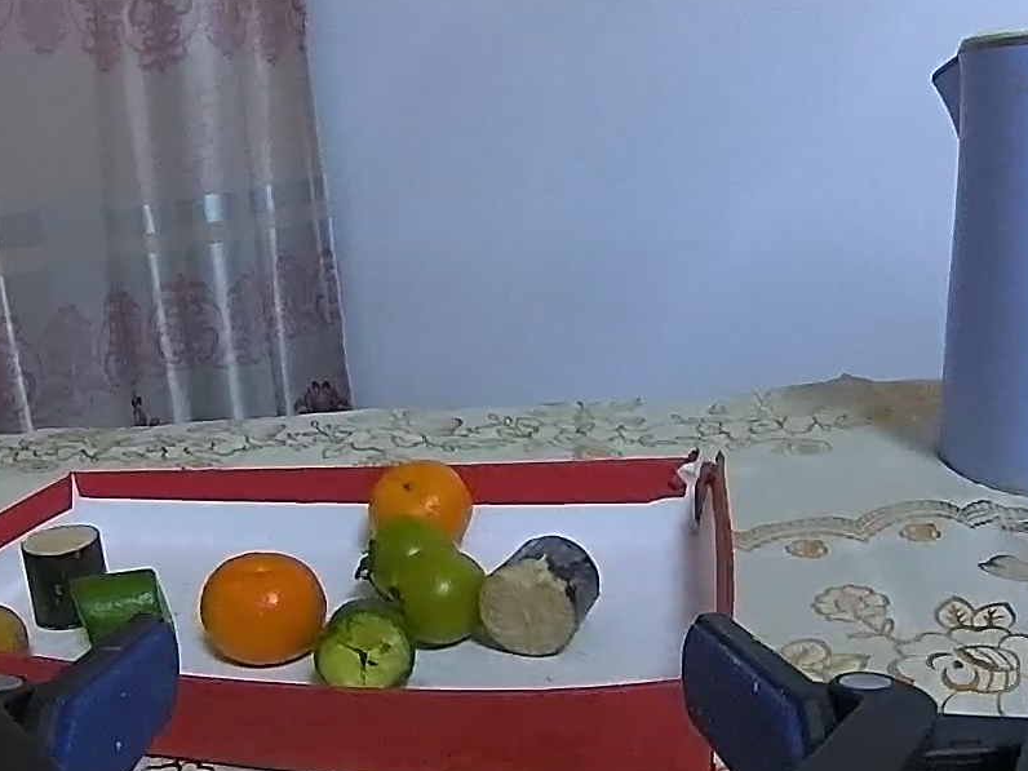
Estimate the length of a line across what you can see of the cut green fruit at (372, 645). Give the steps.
True size ≈ 3.1 cm
Edges: (317, 645), (413, 645)
Size in pixels = 413 - 317 = 96 px
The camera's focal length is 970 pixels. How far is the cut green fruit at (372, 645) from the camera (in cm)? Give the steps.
Distance = focal length * true size / size in pixels = 970 * 3.1 / 96 = 31.3 cm
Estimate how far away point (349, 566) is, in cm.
41.3
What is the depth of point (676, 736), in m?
0.23
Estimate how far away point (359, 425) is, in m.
0.64
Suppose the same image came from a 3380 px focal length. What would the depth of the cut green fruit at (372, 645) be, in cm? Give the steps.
Distance = focal length * true size / size in pixels = 3380 * 3.1 / 96 = 109.1 cm
